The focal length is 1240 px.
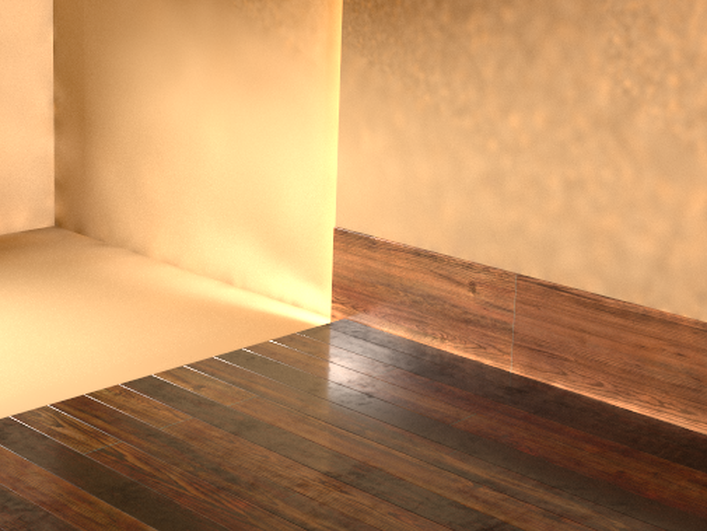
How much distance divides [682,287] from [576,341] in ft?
1.34

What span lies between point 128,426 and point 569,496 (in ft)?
3.93

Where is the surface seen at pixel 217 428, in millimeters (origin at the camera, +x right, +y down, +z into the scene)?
(-362, 434, 3448)

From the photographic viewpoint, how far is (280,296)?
472 cm

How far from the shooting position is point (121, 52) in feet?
16.8

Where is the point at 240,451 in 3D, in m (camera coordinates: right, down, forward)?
(-0.29, 0.48, 3.30)

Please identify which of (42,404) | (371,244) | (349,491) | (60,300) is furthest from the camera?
(60,300)

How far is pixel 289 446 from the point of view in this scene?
334cm

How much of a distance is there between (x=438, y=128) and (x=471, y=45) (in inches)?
11.8

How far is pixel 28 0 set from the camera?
209 inches

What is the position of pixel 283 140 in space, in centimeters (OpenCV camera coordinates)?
(-26, -46, 457)

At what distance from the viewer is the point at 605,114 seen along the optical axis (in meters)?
3.52

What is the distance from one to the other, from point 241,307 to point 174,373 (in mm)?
827

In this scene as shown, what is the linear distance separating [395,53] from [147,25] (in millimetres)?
1371

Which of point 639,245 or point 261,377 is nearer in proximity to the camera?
point 639,245

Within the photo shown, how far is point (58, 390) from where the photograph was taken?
383 centimetres

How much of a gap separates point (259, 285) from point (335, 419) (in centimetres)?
136

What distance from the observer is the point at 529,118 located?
12.2ft

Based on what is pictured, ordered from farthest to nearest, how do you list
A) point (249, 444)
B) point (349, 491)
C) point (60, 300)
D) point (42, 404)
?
point (60, 300) → point (42, 404) → point (249, 444) → point (349, 491)

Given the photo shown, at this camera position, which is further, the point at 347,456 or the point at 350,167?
the point at 350,167

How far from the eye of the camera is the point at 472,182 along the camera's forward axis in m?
3.91

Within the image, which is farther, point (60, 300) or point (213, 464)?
point (60, 300)

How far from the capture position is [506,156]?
380 cm
